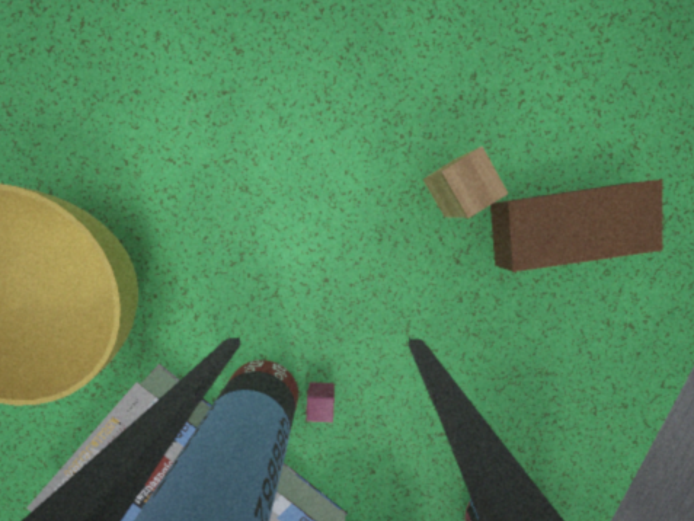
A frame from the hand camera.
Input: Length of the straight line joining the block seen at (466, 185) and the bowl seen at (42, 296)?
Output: About 11.5 in, straight-line.
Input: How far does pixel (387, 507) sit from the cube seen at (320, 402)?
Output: About 4.7 in.
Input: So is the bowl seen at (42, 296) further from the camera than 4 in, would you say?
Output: Yep
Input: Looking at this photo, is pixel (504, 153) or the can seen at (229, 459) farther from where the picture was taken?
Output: Probably pixel (504, 153).
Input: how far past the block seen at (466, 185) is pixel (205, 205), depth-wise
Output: Something like 1.5 in.
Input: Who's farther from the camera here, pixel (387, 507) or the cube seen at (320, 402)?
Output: Looks like pixel (387, 507).
